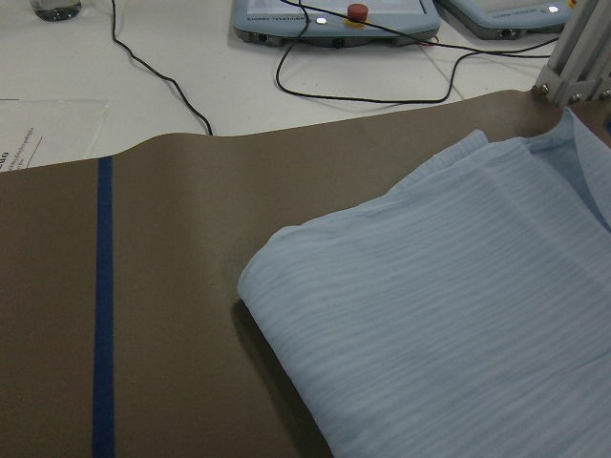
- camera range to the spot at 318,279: 0.247 metres
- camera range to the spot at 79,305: 0.252 metres
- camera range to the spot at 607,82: 0.373 metres
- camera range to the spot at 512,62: 0.629 metres
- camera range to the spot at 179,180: 0.315 metres
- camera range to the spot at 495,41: 0.662 metres
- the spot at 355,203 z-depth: 0.310 metres
